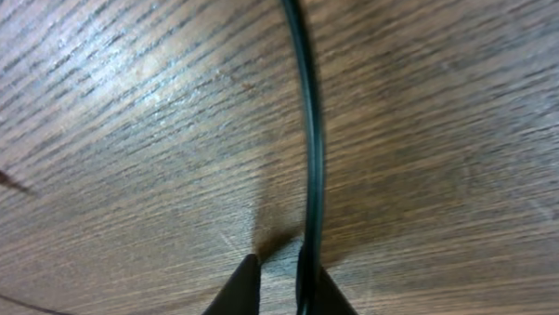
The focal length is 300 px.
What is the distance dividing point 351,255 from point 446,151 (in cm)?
4.1

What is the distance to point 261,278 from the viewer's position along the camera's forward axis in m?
0.103

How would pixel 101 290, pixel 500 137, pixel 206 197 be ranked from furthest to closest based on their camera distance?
pixel 101 290
pixel 206 197
pixel 500 137

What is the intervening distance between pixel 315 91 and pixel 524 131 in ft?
0.149

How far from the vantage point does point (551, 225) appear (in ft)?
0.241

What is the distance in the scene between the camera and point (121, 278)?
0.118 m

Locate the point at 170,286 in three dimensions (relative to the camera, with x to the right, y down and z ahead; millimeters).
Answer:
(-42, 49, 115)

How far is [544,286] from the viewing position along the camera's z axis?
0.084m

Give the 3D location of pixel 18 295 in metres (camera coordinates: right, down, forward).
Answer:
(-0.121, 0.064, 0.139)

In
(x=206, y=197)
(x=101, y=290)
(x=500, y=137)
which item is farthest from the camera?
(x=101, y=290)

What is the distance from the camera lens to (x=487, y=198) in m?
0.073

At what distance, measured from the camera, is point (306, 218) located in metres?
0.086

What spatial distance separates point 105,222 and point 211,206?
4.1 centimetres

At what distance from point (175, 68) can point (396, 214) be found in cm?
6.6

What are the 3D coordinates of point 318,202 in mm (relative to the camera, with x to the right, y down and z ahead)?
(11, 12, 82)

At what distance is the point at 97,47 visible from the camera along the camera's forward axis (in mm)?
70

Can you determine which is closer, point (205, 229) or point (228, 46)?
point (228, 46)

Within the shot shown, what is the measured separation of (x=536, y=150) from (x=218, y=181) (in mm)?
76

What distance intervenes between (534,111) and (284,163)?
0.055m

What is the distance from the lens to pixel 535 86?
58 mm

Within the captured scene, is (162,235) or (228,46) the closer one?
(228,46)

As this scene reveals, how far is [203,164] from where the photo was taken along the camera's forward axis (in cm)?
8.2

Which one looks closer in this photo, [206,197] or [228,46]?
[228,46]
